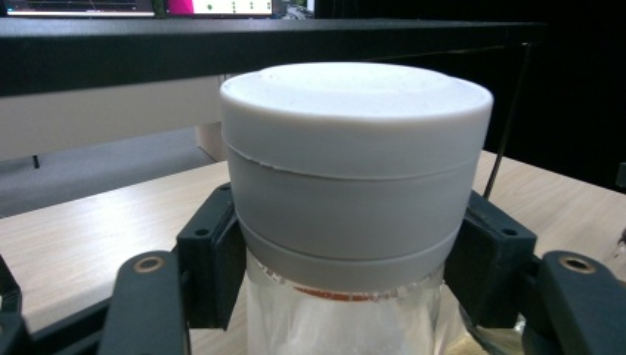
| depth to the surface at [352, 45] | 16 centimetres |
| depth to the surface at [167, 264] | 7 centimetres |
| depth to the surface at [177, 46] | 11 centimetres |
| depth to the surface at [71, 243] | 34 centimetres |
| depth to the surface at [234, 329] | 25 centimetres |
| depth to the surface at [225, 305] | 7 centimetres |
